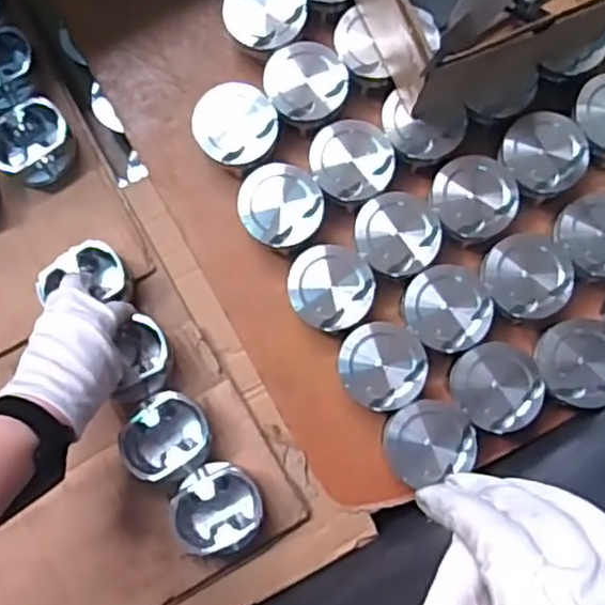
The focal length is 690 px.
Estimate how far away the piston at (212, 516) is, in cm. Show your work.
Edge pixels: (217, 462), (217, 558)
True size ~ 8.3 cm
Size in the image = 558 - 462 = 96 px
Depth = focal length * true size / size in the image = 690 * 8.3 / 96 = 59.7 cm
